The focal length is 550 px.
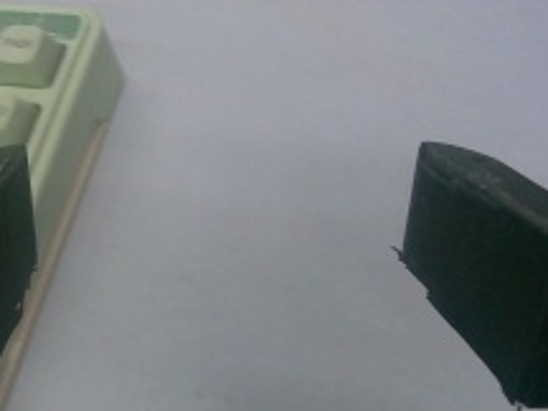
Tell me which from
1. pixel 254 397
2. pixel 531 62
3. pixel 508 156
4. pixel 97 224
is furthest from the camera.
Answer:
pixel 531 62

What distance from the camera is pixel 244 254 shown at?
17.3 centimetres

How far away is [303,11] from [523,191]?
0.572 feet

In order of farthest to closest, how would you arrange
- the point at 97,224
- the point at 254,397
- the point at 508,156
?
the point at 508,156, the point at 97,224, the point at 254,397

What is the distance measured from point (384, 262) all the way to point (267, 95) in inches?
3.04

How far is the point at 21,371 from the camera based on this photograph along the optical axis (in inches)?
5.82

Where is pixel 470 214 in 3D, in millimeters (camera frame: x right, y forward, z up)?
(28, 85, -1)

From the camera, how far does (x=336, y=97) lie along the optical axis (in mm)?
210

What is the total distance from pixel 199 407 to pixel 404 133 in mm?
116

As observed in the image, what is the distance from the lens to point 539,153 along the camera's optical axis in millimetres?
200

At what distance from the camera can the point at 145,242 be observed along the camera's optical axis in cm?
17.3

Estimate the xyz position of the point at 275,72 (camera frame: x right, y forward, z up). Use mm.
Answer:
(0, 216, 52)

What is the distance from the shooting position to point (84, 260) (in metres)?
0.17

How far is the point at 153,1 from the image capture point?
23.9cm

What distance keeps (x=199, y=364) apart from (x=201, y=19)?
0.486ft

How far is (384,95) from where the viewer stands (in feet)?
0.69

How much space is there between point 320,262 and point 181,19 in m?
0.13

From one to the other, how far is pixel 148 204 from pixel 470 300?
0.384ft

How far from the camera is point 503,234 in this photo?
0.266 feet

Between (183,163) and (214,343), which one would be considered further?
(183,163)

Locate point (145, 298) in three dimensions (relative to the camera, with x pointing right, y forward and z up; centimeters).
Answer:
(-3.8, 16.2, -2.8)

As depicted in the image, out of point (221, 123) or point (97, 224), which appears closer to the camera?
point (97, 224)

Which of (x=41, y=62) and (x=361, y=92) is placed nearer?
(x=41, y=62)
